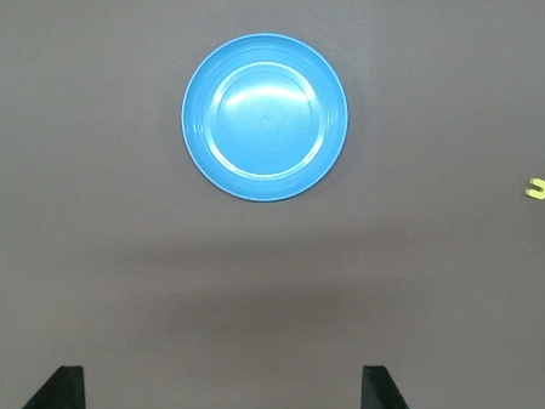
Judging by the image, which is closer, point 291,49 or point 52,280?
point 291,49

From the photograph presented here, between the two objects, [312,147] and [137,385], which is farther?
[137,385]

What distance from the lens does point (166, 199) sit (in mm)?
594

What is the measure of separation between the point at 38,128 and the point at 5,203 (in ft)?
0.355

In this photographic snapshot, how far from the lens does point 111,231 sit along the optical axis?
599 mm

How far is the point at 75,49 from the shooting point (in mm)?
565

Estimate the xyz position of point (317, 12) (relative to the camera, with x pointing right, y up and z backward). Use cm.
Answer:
(5.3, 23.0, -56.2)

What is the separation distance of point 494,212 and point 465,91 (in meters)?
0.156

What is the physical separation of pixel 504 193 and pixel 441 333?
0.645 ft

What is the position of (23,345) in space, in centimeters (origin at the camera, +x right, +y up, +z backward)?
(-33.6, -19.0, -62.1)

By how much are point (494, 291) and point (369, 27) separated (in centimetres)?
37.1

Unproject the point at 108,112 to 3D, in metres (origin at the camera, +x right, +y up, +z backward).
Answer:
(-0.205, 0.115, -0.577)

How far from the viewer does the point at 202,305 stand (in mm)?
615

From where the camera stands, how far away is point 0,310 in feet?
2.012

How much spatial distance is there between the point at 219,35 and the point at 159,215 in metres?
0.235

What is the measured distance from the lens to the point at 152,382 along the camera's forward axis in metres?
0.631

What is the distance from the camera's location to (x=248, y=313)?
617mm

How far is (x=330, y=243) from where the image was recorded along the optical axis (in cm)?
60.4

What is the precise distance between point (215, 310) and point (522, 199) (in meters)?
0.415

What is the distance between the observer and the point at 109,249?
0.603 m

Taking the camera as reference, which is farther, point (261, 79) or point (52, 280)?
point (52, 280)
